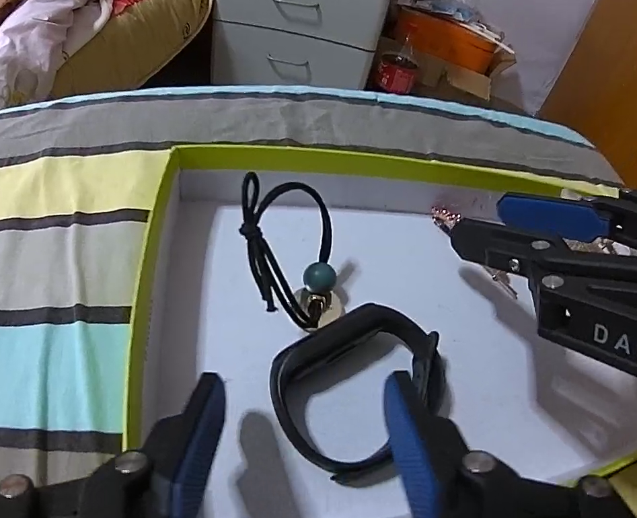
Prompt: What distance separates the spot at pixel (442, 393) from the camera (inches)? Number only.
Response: 6.1

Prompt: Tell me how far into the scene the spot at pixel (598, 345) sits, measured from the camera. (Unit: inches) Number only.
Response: 3.6

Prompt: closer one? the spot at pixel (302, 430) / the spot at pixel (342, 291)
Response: spot at pixel (302, 430)

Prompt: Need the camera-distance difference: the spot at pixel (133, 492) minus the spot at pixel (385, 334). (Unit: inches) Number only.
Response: -4.1

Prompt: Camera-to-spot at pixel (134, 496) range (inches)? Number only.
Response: 2.6

